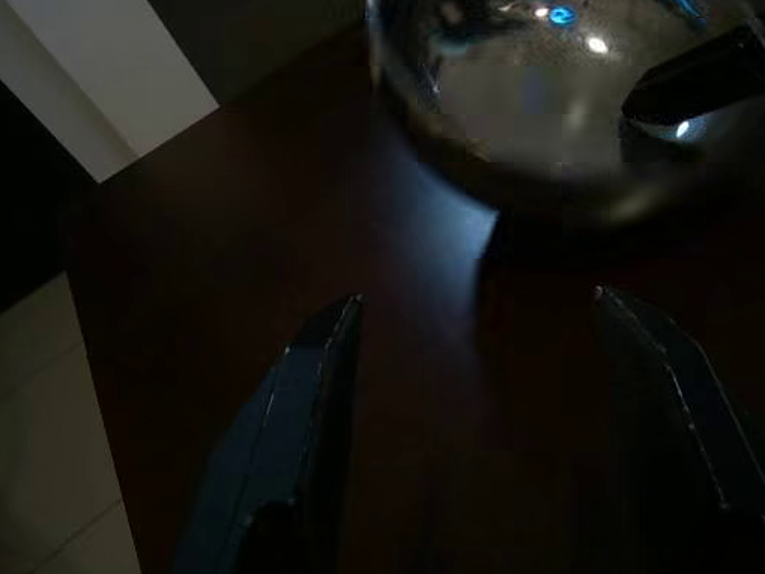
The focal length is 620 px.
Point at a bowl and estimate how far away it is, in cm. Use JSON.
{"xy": [559, 60], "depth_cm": 29.0}
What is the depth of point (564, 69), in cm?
28.9
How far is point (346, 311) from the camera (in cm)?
10.0
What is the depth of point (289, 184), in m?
0.371
